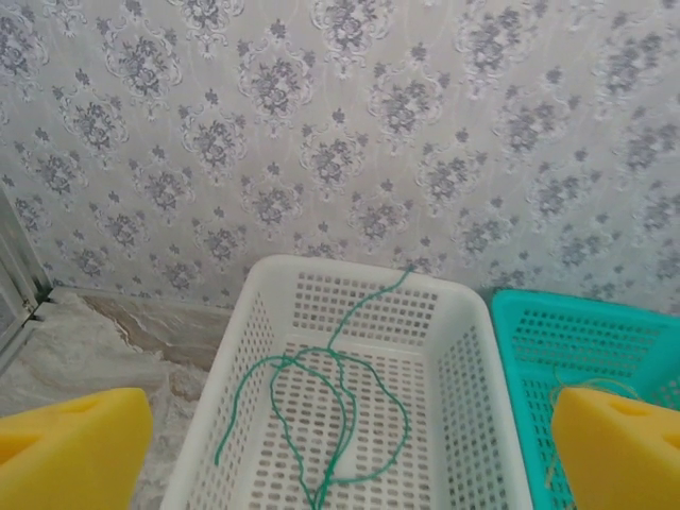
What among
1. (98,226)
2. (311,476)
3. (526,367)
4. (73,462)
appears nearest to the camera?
(73,462)

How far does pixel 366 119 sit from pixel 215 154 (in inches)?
6.04

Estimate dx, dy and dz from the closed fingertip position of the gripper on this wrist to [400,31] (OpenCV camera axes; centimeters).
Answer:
(4.3, -21.4, 23.8)

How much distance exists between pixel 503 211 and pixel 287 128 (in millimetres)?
237

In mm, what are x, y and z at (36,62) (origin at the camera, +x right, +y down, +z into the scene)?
(-271, -170, 362)

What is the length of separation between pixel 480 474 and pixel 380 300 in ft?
0.671

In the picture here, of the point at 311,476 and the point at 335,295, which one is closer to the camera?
the point at 311,476

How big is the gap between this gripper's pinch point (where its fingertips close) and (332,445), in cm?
36.8

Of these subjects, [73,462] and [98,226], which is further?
[98,226]

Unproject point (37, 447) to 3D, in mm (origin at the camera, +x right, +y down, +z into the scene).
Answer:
(-49, 31, 66)

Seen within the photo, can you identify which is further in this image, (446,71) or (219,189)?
(219,189)

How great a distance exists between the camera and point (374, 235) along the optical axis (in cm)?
46.8

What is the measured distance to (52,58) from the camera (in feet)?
1.181

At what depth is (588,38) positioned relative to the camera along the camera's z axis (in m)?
0.327

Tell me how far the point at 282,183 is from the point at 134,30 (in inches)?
7.09

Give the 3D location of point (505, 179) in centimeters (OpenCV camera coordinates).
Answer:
(15.9, -7.6, 41.3)

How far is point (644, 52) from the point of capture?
33.1 centimetres

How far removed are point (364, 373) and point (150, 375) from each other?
242 millimetres

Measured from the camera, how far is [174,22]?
33.6 cm

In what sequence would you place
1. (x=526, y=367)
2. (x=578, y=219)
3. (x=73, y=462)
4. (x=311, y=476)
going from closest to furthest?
(x=73, y=462), (x=311, y=476), (x=578, y=219), (x=526, y=367)

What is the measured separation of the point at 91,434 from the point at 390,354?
1.512ft

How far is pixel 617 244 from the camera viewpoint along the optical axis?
18.07 inches

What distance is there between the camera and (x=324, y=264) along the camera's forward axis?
47.7 centimetres

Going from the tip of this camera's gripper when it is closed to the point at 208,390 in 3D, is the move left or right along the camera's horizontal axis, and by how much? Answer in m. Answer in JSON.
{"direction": "left", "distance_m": 0.114}

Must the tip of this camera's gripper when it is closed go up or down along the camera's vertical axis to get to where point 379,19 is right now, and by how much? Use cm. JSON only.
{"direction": "up", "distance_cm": 22.1}

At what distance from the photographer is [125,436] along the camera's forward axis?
0.281 ft

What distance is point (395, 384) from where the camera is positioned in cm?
48.6
